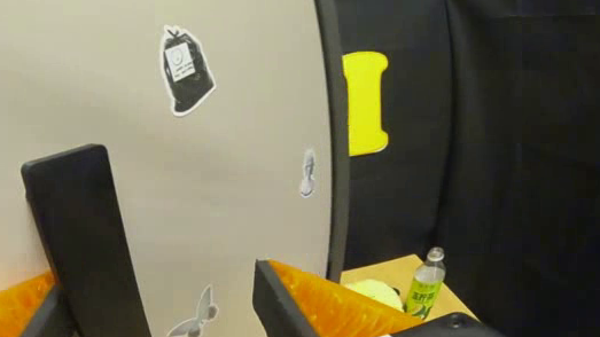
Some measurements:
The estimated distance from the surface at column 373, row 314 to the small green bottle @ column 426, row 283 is 64.0 cm.
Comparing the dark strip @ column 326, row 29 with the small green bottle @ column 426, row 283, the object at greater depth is the small green bottle.
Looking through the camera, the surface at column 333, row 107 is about 40.2 cm away.
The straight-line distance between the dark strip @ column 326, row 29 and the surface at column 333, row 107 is 9.4 cm.
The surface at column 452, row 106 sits 114.6 cm from the camera.
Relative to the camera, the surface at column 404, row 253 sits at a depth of 129.5 cm.
